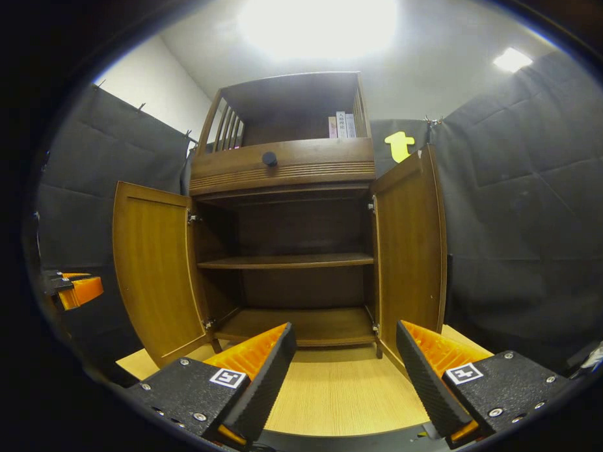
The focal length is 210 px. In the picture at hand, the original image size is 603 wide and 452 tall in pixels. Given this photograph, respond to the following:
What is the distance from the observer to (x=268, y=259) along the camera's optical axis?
651mm

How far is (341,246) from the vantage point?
83.6cm

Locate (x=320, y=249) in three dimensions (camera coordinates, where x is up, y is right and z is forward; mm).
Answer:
(-109, 76, 852)

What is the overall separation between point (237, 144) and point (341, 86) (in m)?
0.558

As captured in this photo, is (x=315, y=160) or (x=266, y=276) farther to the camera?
(x=266, y=276)

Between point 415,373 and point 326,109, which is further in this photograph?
point 326,109

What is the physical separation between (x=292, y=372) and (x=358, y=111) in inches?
41.26

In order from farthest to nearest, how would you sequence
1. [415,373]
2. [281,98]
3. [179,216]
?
[281,98] > [179,216] > [415,373]

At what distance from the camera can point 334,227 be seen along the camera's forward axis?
0.846m

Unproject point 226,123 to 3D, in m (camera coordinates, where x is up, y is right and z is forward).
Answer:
(0.492, -0.349, 0.765)

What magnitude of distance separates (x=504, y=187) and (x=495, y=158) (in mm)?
170

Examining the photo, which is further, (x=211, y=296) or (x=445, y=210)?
(x=445, y=210)

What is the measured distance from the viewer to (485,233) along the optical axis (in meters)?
0.649

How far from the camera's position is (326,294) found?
853 mm

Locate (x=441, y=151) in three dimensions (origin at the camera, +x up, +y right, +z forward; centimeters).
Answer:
(54.6, 84.0, 101.1)

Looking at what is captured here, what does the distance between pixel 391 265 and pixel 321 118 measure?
851mm

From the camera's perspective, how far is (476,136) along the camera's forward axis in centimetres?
68.7

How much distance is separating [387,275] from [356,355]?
0.370 m

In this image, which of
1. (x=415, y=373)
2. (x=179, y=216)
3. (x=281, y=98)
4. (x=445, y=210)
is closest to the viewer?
(x=415, y=373)

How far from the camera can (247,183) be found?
564mm

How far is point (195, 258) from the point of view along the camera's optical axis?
0.591 metres

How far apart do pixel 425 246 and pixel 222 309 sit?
28.45 inches

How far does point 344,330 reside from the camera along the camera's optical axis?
23.34 inches
